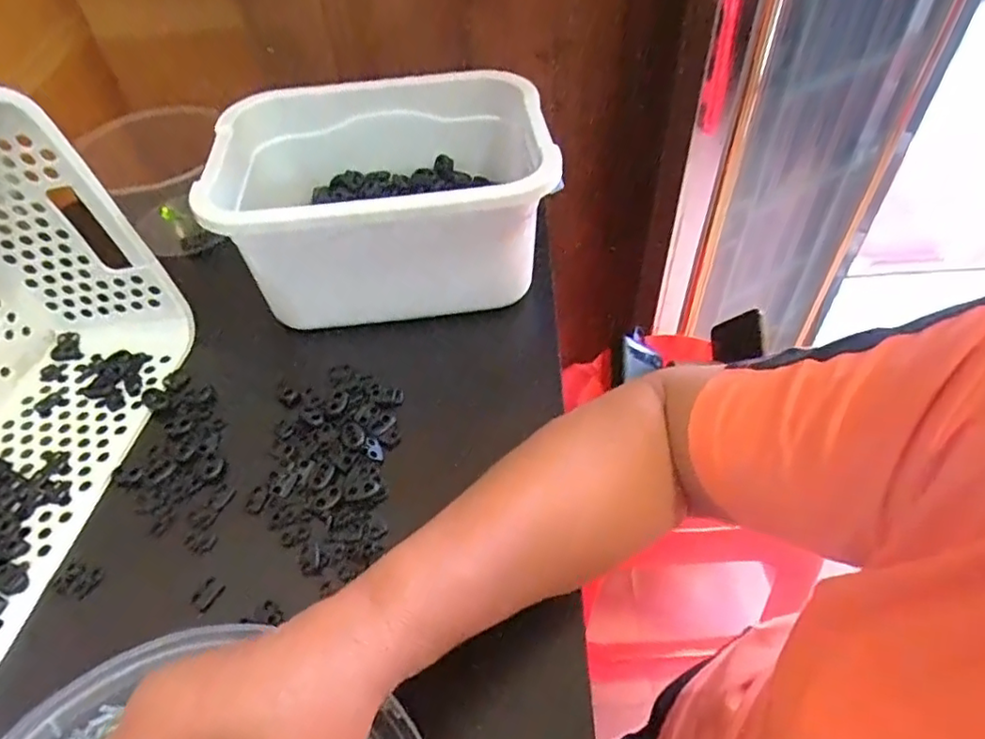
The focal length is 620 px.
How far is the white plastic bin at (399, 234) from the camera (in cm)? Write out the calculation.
Opposite edges: (190, 211), (562, 174)
Actual size: about 32.0 cm
Apparent size = sqrt((562 - 190)^2 + (211 - 174)^2) = 374 px
Distance = focal length * actual size / apparent size = 620 * 32.0 / 374 = 53.0 cm
